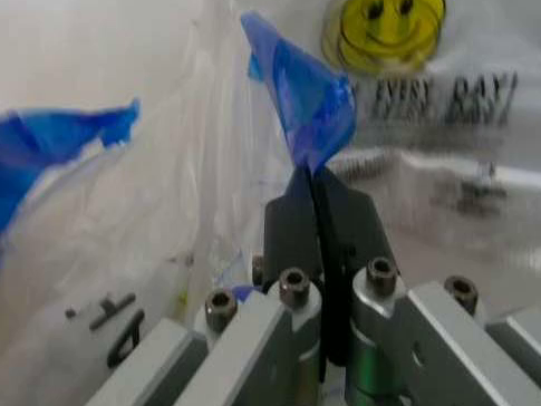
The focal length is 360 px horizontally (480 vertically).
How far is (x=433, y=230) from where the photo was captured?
1.246 feet

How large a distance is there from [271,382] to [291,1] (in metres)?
0.330

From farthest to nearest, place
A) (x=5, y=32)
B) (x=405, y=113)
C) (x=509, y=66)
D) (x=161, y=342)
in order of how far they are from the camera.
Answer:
(x=5, y=32), (x=405, y=113), (x=509, y=66), (x=161, y=342)

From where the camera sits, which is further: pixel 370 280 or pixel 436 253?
pixel 436 253

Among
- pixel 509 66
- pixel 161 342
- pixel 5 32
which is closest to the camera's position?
pixel 161 342

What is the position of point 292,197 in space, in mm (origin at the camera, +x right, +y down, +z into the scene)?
(7, -1, 118)

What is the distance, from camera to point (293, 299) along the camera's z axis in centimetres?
8.3

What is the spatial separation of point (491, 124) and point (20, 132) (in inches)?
14.35

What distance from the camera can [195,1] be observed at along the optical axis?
45.6cm

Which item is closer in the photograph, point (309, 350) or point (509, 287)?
point (309, 350)

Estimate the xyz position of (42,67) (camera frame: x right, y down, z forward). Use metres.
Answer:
(-0.390, -0.174, 0.613)

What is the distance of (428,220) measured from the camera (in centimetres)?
37.9

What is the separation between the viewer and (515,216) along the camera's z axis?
317mm

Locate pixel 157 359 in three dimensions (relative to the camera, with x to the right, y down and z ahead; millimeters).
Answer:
(-22, 22, 70)

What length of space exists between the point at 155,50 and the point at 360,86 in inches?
11.55

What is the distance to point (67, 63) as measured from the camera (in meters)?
0.585

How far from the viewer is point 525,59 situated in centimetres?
28.4

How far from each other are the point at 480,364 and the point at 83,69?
2.102 ft

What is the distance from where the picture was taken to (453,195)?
13.83 inches

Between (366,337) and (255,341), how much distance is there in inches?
1.23

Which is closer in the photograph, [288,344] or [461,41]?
[288,344]

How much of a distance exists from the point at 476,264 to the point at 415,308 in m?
0.404

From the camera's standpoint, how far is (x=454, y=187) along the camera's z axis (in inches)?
13.73
